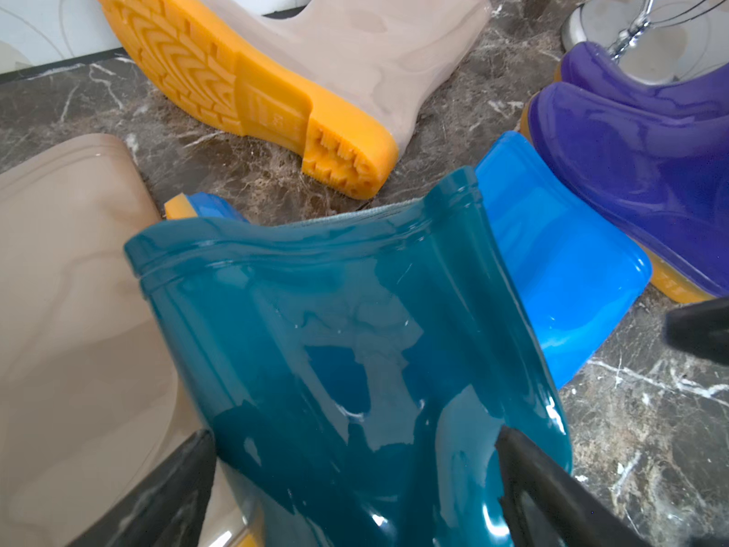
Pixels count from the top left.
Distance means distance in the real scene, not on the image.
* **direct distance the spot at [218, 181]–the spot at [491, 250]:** 0.209 meters.
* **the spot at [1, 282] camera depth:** 0.165 meters.
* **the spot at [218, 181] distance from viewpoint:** 0.240 meters.
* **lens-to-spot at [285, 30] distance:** 0.226 meters.
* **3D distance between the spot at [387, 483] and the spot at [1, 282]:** 0.230 meters.
